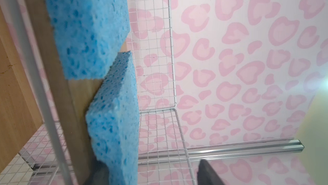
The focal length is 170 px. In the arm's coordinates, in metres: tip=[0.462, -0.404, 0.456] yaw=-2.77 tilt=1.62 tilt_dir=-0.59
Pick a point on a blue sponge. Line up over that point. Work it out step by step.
Blue sponge: pixel (115, 130)
Going straight down, the gripper lands at: (126, 173)
Gap right in the picture ≈ -0.023 m
Gap up in the picture ≈ -0.013 m (measured parallel to the ground, though from here the point appears above the landing spot)
Picture right, in the arm's axes = (cos(yaw), sin(yaw)) = (cos(-2.77), sin(-2.77)) = (-0.932, -0.363)
Picture up, in the arm's axes = (-sin(yaw), cos(yaw)) = (0.363, -0.932)
Move = gap right × picture right + gap up × picture up = -0.023 × (-0.932, -0.363) + (-0.013) × (0.363, -0.932) = (0.017, 0.020) m
New position = tip + move = (0.462, -0.404) + (0.017, 0.020) = (0.479, -0.384) m
Length of the move = √(0.017² + 0.020²) = 0.026 m
Lined up already (within 0.02 m)? 0.026 ≥ 0.02, so no
